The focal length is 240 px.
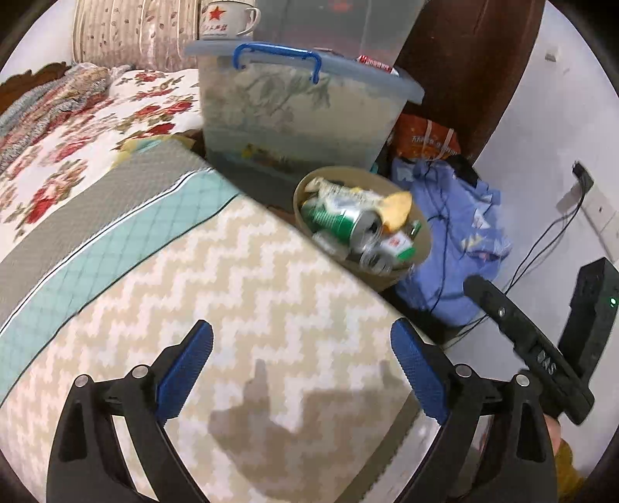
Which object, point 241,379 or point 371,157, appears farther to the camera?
point 371,157

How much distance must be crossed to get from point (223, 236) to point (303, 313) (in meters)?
0.12

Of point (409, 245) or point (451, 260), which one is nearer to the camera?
point (409, 245)

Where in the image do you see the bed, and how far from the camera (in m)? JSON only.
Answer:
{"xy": [217, 271], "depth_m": 0.215}

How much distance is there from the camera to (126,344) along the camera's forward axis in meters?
0.15

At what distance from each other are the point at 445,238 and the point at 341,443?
574 mm

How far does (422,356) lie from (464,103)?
1.21m

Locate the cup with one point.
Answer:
[228,19]

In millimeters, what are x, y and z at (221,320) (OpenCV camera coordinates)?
(-69, 50, 187)

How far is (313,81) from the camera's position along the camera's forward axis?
0.937 ft

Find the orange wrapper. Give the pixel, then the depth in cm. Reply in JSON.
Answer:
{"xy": [398, 209], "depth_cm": 33.6}

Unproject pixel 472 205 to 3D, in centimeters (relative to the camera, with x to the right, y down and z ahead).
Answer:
(56.8, -18.6, 64.0)

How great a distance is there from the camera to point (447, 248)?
21.50 inches

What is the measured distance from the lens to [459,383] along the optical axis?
60mm

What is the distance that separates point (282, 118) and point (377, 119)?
0.565 ft

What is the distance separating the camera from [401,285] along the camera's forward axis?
518 millimetres

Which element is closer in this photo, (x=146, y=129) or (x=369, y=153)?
(x=369, y=153)

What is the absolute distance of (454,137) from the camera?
32.37 inches

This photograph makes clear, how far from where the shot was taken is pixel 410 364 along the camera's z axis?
0.09m

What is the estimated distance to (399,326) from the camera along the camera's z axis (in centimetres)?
10.5
